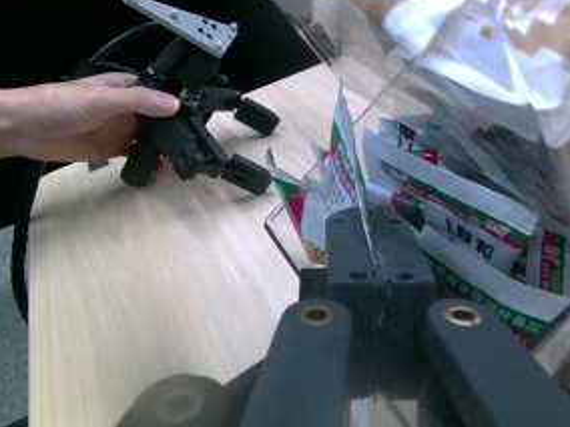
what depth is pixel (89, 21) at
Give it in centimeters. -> 87.5 centimeters
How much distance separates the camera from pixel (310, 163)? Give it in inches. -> 15.4 inches
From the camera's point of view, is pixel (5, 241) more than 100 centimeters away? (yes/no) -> Yes
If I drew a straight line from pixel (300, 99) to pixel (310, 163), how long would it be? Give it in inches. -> 4.9 inches
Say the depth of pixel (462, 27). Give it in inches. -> 3.5 inches
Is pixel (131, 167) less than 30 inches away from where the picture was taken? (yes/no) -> Yes
